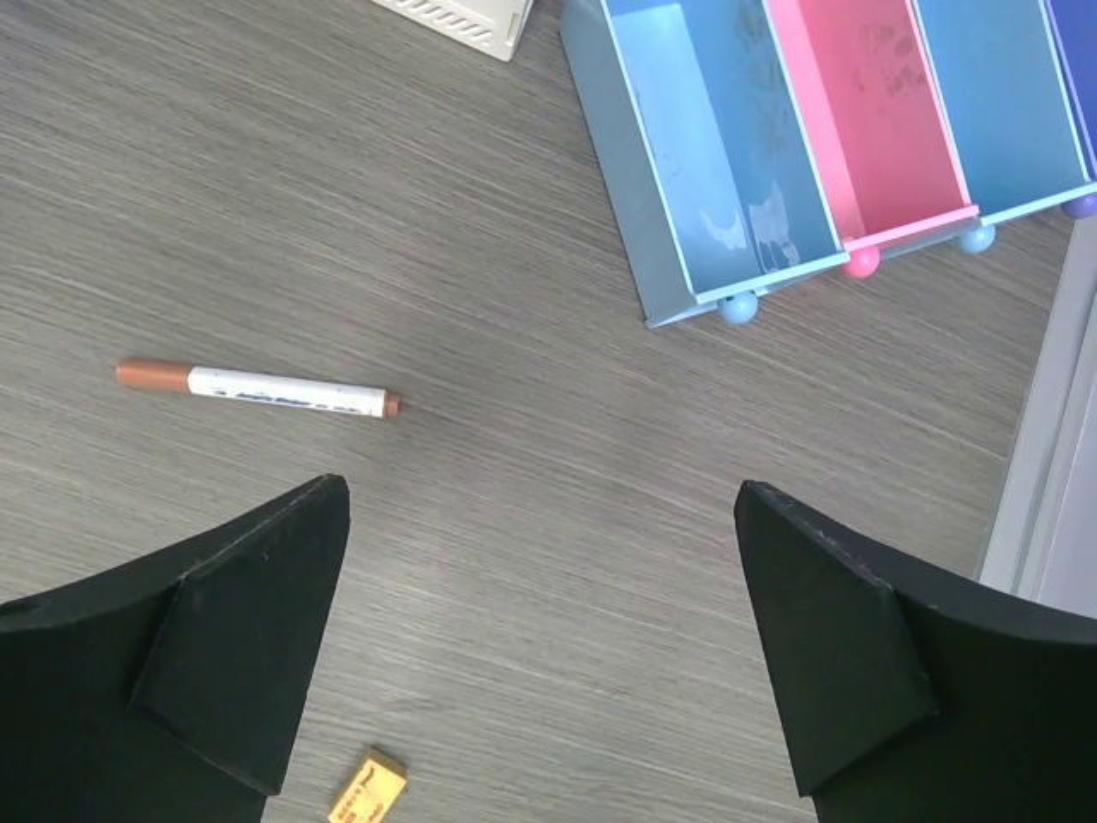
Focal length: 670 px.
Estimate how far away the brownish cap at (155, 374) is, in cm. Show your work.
Real size ≈ 2.9 cm
Opposite edges: (116, 370), (186, 378)
Size in pixels = sqrt((186 - 116)^2 + (378 - 370)^2) = 70 px
Distance from the camera = focal length * real size / size in pixels = 670 * 2.9 / 70 = 27.8 cm
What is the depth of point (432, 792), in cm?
32.3
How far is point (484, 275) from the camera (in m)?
0.337
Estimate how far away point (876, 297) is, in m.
0.384
